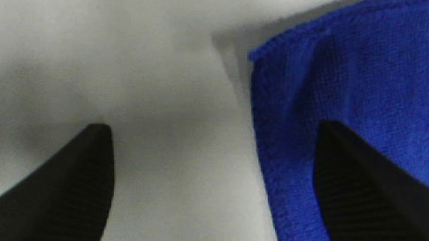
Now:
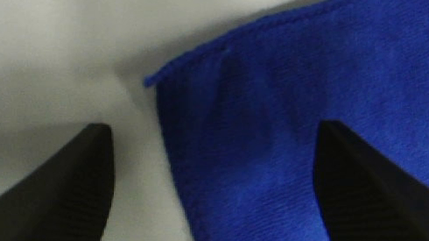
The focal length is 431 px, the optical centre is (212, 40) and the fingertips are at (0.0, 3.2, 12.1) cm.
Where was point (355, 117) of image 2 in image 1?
out of view
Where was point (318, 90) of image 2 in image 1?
[405, 79]
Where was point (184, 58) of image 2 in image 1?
[286, 35]
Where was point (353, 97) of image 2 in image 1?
out of view
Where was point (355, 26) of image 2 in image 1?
out of view
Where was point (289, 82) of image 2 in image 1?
[379, 69]
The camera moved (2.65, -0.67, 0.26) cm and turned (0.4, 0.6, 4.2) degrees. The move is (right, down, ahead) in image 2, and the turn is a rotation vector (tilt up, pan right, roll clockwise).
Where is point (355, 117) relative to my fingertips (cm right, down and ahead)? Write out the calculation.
Match in image 1: out of view, so can't triangulate
Depth by eye ≈ 13.4 cm
Right of the camera = (x - centre x) * depth / focal length = (355 - 212) * 13.4 / 431 = 4.4 cm
Down from the camera = (y - centre y) * depth / focal length = (117 - 40) * 13.4 / 431 = 2.4 cm
From the fingertips = (right, down, depth) - fingertips = (4.4, 2.4, 13.4) - (0.0, 3.2, 12.1) = (4.4, -0.8, 1.3) cm
Between the fingers? maybe
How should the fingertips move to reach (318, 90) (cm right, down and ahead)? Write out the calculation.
Match in image 1: (405, 79)
Lens distortion: small
With the camera's turn undone = (405, 79) rotated by (-0.4, -0.6, -4.2) degrees = (402, 68)
Disparity in x = 402 - 318 = 84 px
Pixels from centre = 402 - 212 = 190 px
Depth = (focal length * move right - pixels from centre * move ahead) / disparity = (431 * 2.65 - 190 * 0.26) / 84 = (1142.15 - 49.4) / 84 = 1092.75 / 84 = 13.0 cm
Right of the camera = (x - centre x) * depth / focal length = (318 - 212) * 13.0 / 431 = 3.2 cm
Down from the camera = (y - centre y) * depth / focal length = (90 - 40) * 13.0 / 431 = 1.5 cm
From the fingertips = (right, down, depth) - fingertips = (3.2, 1.5, 13.0) - (0.0, 3.2, 12.1) = (3.2, -1.7, 0.9) cm
Between the fingers? maybe
